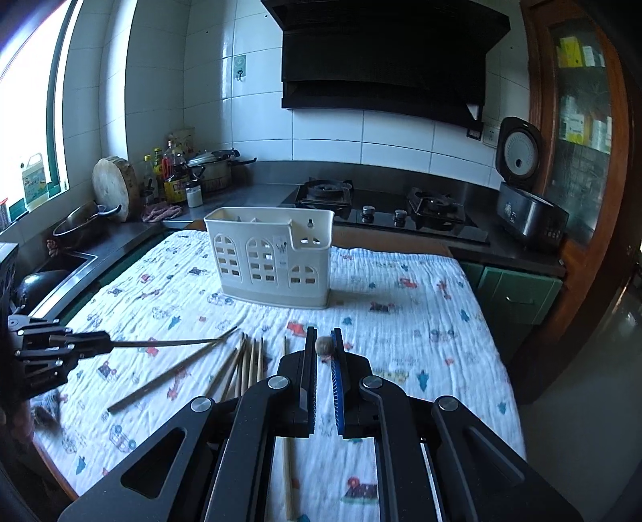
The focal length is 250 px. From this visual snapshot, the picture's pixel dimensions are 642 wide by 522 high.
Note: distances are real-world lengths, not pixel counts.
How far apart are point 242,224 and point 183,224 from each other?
23.75 inches

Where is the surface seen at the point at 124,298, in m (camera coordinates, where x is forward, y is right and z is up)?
(0.389, -0.400, -0.050)

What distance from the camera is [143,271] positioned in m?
0.48

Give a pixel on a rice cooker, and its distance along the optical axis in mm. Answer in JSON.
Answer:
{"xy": [526, 213], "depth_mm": 637}

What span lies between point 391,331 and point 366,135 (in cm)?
96.2

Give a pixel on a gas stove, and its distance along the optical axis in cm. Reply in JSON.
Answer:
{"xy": [381, 205], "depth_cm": 91.0}

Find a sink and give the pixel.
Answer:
[60, 261]

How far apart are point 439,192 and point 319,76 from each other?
0.76 metres

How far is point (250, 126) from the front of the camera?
1.05m

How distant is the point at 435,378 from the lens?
0.28 metres

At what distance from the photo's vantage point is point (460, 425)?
49mm

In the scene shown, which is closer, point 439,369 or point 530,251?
point 439,369

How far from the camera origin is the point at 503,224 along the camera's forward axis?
0.77 m

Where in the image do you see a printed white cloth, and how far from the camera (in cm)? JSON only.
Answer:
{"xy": [401, 321], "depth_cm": 37.1}

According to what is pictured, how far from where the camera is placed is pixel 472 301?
413 mm

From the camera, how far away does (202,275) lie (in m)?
0.47

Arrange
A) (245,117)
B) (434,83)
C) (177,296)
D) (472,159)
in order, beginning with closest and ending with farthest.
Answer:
(177,296) < (434,83) < (472,159) < (245,117)

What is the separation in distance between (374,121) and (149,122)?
1.08m

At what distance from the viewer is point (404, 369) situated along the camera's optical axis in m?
0.29

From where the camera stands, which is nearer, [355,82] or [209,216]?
[209,216]

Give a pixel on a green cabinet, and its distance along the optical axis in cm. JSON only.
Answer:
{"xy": [518, 293], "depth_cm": 63.9}

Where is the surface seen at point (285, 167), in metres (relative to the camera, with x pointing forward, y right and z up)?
(1.116, -0.165, 0.516)
